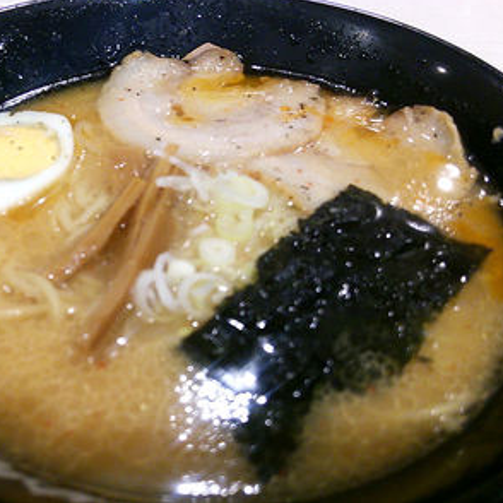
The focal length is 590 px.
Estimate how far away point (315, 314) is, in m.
0.144
